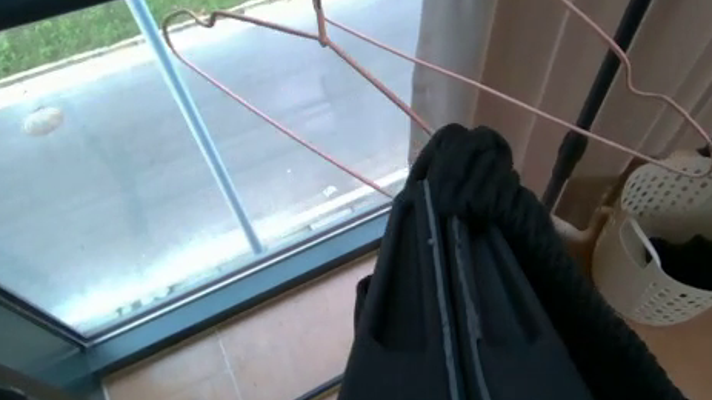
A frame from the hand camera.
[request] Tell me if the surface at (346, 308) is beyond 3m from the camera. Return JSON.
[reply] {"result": false}
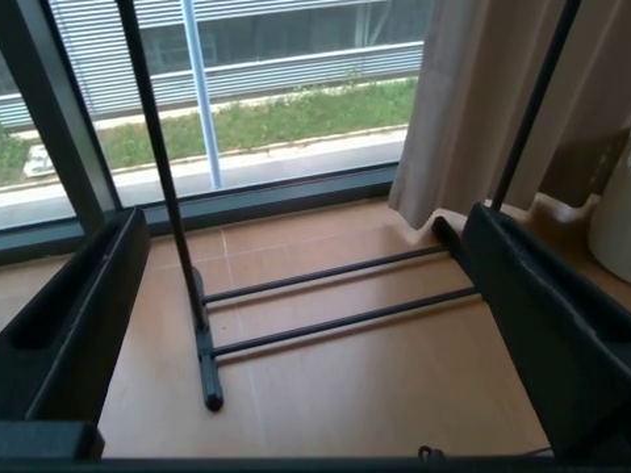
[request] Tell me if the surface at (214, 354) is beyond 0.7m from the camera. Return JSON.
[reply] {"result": true}
